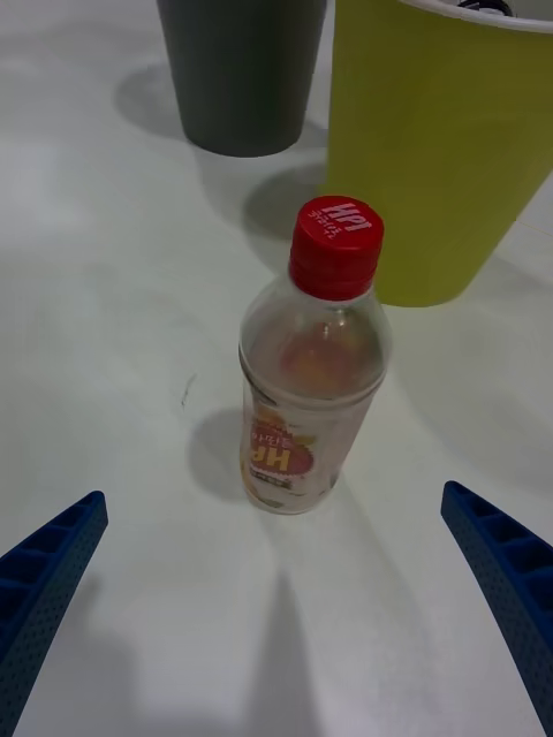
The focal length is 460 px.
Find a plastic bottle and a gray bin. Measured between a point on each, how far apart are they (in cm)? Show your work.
Plastic bottle: pixel (312, 369), depth ≈ 17.5 cm
Gray bin: pixel (242, 69), depth ≈ 45.9 cm
Difference across the image ≈ 31.3 cm
Depth difference = 45.9 − 17.5 = 28.4 cm
Straight-line distance = √(difference across the image² + depth difference²) = √(31.3² + 28.4²) = 42.3 cm
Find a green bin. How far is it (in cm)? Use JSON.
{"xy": [438, 151], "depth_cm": 28.9}
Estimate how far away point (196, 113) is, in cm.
51.9
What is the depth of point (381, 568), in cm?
28.8
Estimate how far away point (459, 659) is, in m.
0.26
